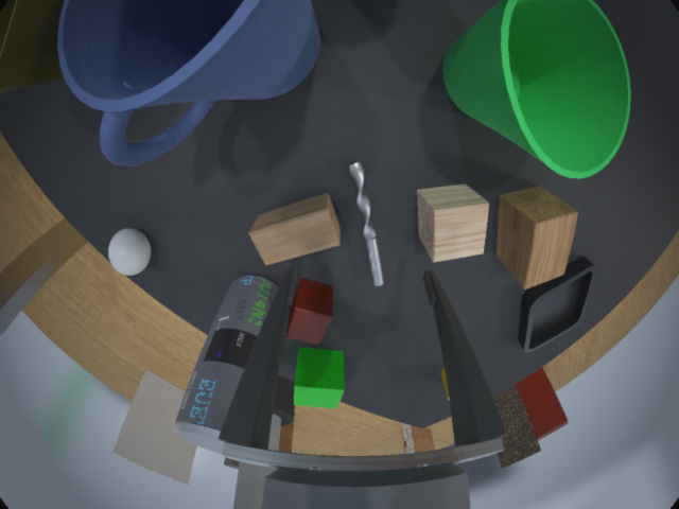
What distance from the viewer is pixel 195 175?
160 millimetres

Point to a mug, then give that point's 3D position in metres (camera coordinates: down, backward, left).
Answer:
[171, 45], at (-0.096, -0.073, 0.077)

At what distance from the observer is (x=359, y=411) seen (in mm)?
2153

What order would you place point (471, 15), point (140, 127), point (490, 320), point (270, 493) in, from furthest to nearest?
point (490, 320), point (140, 127), point (471, 15), point (270, 493)

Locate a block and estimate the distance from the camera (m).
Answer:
(296, 230), 0.153 m

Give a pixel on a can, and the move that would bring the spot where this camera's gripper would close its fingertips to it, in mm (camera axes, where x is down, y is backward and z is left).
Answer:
(224, 361), offset (52, 13, 79)

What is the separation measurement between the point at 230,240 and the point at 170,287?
3.82 inches

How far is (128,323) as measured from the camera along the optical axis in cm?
151.0

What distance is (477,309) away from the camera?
0.235 m

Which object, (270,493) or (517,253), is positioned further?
(517,253)

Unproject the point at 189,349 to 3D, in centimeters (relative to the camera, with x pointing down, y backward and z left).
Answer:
(70.8, -162.4, 111.9)

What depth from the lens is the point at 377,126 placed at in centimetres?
14.6

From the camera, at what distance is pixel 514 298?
0.230 m

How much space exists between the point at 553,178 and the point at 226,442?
0.880 ft

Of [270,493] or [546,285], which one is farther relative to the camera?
[546,285]

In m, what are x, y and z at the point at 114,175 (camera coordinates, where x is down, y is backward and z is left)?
(-0.066, -0.152, 0.188)

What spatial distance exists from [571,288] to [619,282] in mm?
151

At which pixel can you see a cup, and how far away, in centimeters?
[545,81], 9.7 centimeters

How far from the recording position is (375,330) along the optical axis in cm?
24.6

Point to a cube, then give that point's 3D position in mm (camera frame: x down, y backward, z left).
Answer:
(452,222), at (-19, -142, -66)

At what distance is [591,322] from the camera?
27.7 cm

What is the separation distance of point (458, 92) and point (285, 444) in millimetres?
2523
